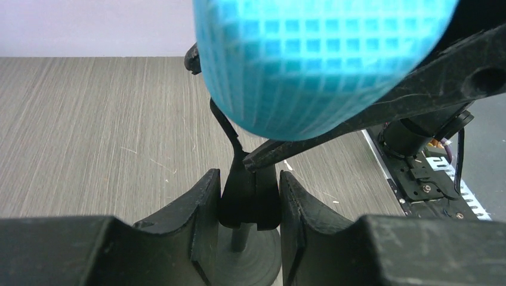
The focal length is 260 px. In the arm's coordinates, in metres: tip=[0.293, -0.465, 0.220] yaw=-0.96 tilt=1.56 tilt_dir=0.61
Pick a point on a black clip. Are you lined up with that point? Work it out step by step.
Black clip: at (250, 199)
Going straight down, the gripper lands at: (240, 263)
Gap right in the image ≈ 0.001 m
Gap up in the image ≈ -0.023 m (measured parallel to the ground, though from here the point appears above the landing spot)
Image right, in the arm's axes = (cos(yaw), sin(yaw)) = (cos(-0.96), sin(-0.96)) = (0.574, -0.819)
Image up, in the arm's axes = (-sin(yaw), cos(yaw)) = (0.819, 0.574)
Move = gap right × image right + gap up × image up = 0.001 × (0.574, -0.819) + (-0.023) × (0.819, 0.574) = (-0.018, -0.014) m
Target = tip + move = (0.293, -0.465) + (-0.018, -0.014) = (0.275, -0.479) m
Distance to move = √((-0.018)² + (-0.014)²) = 0.023 m
Lined up (within 0.02 m)? 0.023 ≥ 0.02, so no
